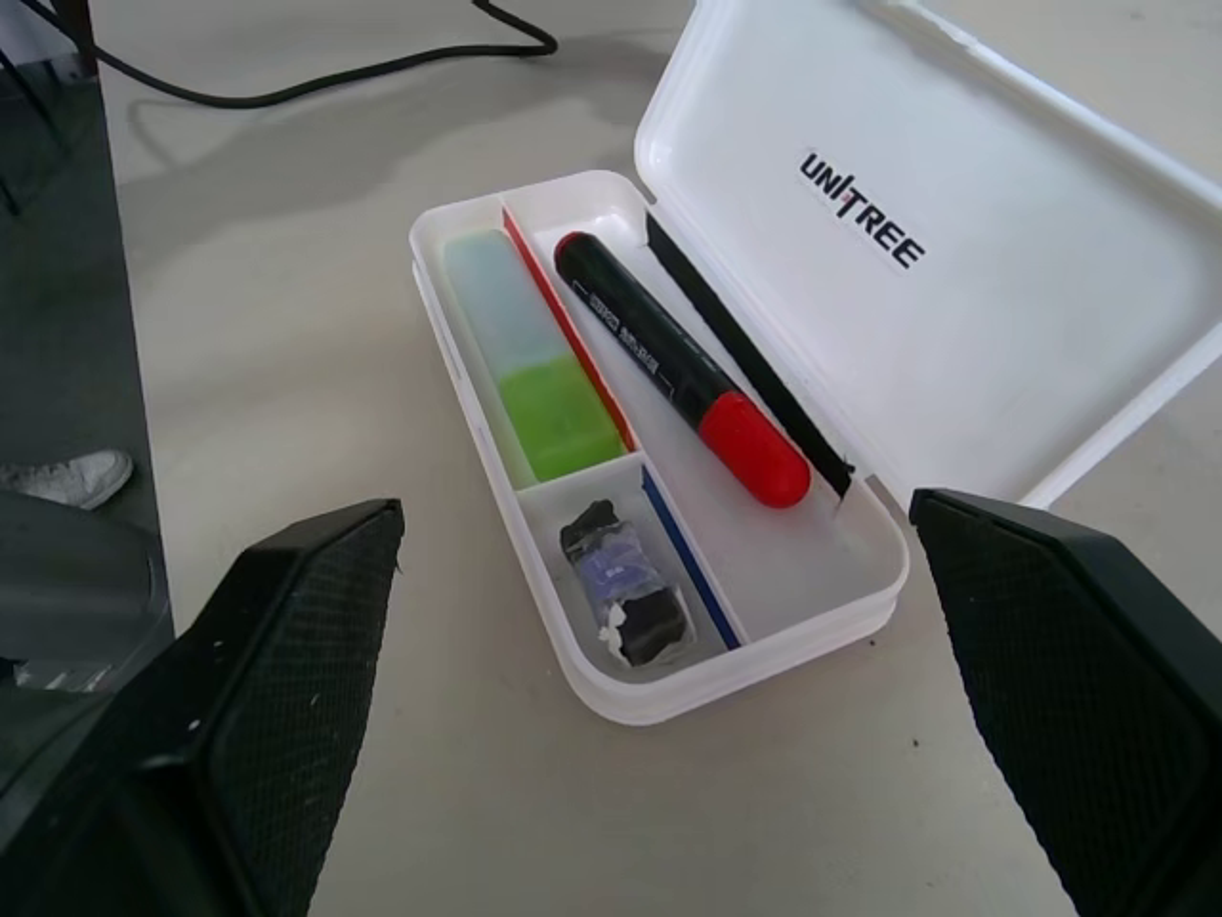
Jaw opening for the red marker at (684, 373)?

That'd be about 1.7 cm.

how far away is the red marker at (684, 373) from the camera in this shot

22.3 cm from the camera.

